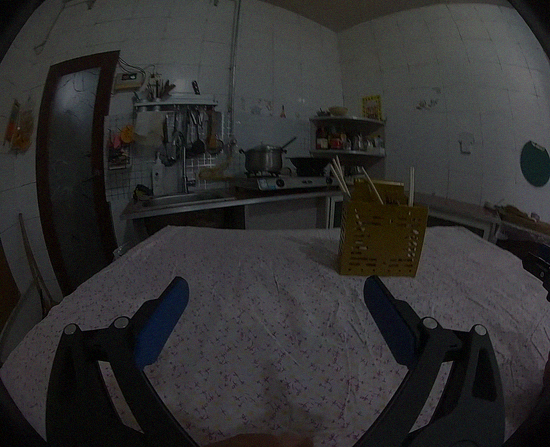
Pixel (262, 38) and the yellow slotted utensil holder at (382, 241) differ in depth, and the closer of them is the yellow slotted utensil holder at (382, 241).
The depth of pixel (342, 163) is 83 in.
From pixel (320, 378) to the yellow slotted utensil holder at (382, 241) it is 10 in.
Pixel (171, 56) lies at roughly 43 in from the camera.
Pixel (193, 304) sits 10 in from the camera.
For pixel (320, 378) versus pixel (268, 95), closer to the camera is pixel (320, 378).
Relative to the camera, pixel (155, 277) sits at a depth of 13 in.
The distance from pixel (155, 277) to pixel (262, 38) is 83 in.
